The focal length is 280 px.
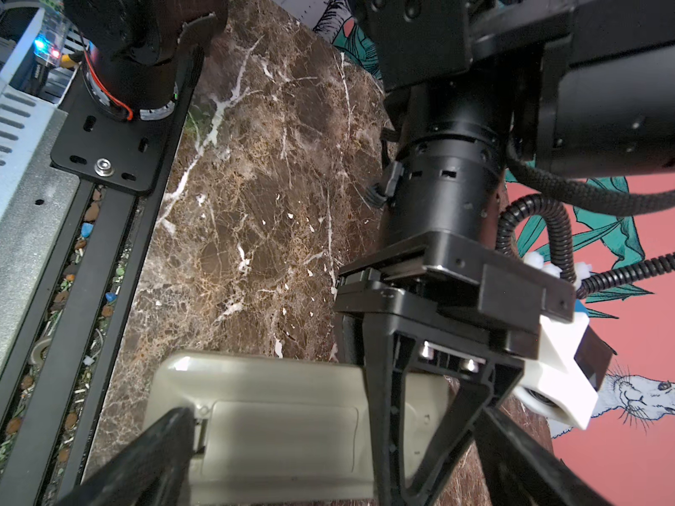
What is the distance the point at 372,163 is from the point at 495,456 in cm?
42.5

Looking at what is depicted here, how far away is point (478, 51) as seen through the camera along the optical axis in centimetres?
11.6

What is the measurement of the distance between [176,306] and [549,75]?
0.937ft

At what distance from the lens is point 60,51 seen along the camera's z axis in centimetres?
25.0

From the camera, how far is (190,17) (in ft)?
0.642

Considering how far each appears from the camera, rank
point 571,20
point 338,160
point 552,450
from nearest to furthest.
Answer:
point 571,20 → point 338,160 → point 552,450

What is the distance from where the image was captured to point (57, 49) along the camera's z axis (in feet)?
0.814

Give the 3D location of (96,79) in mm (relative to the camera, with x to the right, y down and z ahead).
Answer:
(-197, -133, 232)

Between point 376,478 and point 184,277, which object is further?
point 184,277

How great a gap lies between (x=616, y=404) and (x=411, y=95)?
26.32 inches

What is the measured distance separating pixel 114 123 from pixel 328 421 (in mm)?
300

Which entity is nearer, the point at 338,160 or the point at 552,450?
the point at 338,160

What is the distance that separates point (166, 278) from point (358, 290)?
203 mm

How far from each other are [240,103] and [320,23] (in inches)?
11.25

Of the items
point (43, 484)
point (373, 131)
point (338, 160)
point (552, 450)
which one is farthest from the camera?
point (552, 450)

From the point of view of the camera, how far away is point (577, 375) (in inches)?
5.71

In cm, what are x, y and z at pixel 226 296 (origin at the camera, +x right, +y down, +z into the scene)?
(-10.9, 4.0, 27.6)

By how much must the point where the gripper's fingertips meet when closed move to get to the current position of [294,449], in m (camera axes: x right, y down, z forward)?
(-0.013, 0.015, 0.011)

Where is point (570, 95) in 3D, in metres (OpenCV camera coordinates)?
(0.089, -0.057, 0.113)

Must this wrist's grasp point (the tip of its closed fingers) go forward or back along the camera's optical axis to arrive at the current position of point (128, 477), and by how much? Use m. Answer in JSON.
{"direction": "back", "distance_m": 0.029}

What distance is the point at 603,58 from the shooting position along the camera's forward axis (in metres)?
0.107

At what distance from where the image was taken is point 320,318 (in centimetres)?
32.9

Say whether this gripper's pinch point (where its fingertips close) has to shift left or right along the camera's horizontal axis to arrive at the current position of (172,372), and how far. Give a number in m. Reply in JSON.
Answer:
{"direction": "left", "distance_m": 0.055}

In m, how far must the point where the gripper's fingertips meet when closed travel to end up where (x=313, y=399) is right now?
0.018

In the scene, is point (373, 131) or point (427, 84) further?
point (373, 131)

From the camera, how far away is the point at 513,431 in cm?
7.7

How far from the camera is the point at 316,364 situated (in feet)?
0.379
